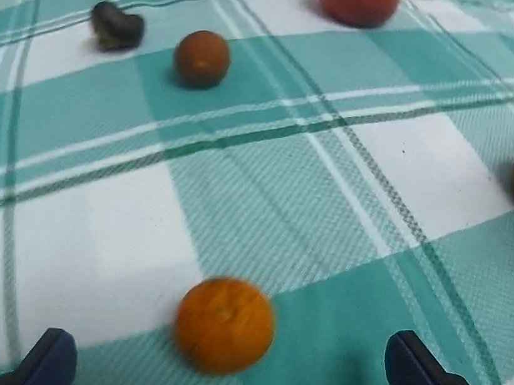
* **the orange physical width:** 32 mm.
* **distance the orange near (225, 326) to the cloth near (123, 210):** 76 mm.
* **camera-to-cloth distance:** 162 mm.
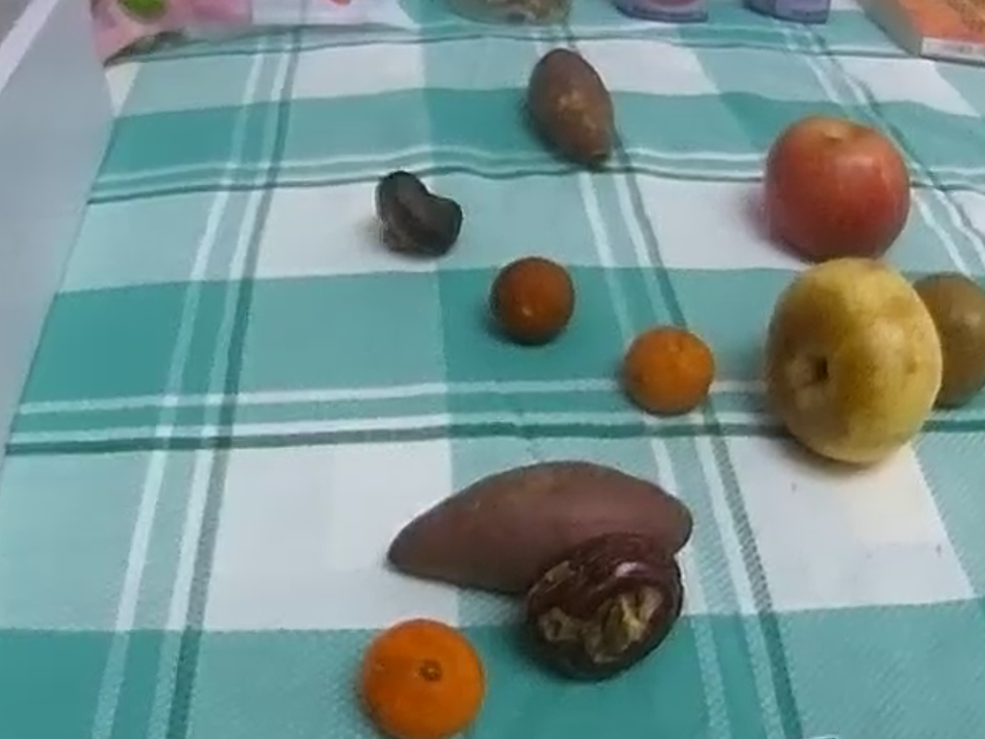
* **the brown split fruit physical width:** 44 mm.
* **camera-to-brown split fruit distance:** 253 mm.
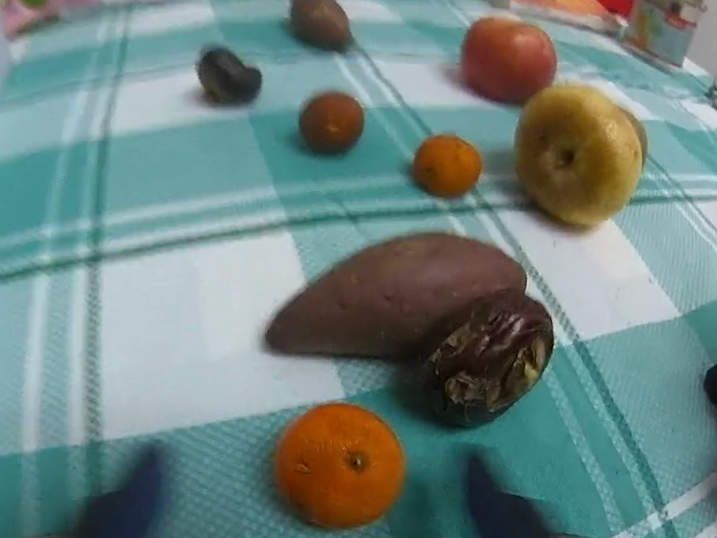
* **camera-to-small orange distance:** 114 mm.
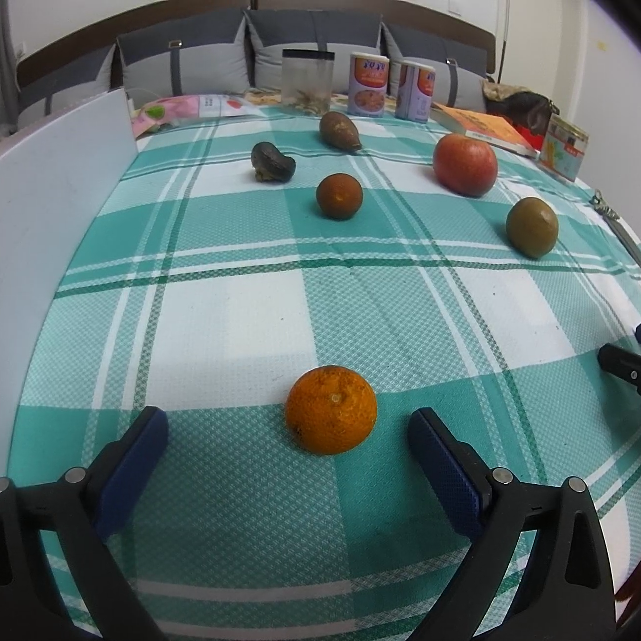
* **camera-to-dark shrivelled fruit near (273, 161) distance:** 214 mm.
